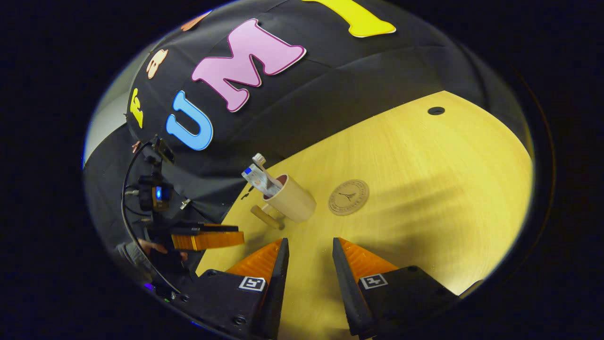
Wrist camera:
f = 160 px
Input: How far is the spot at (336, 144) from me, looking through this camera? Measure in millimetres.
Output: 486 millimetres.
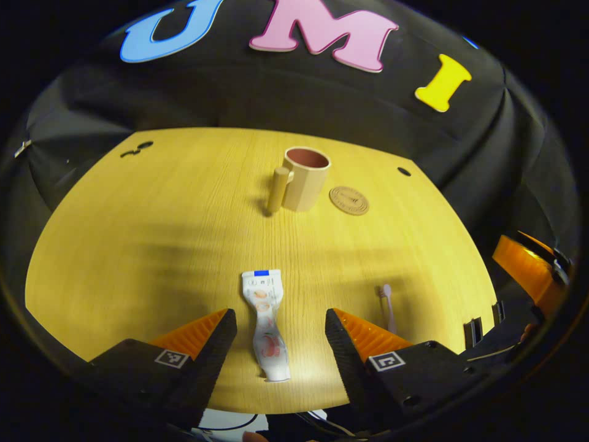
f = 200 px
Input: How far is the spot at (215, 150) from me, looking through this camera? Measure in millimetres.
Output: 436 millimetres.
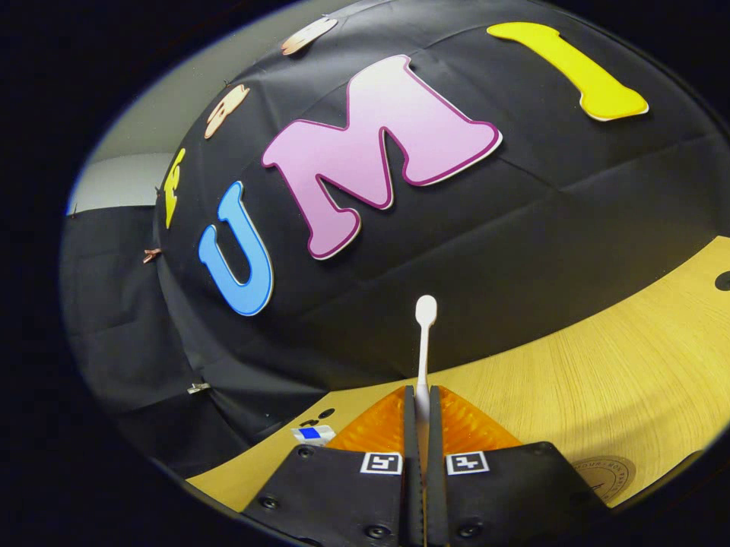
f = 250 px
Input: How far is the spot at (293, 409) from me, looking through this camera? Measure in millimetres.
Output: 729 millimetres.
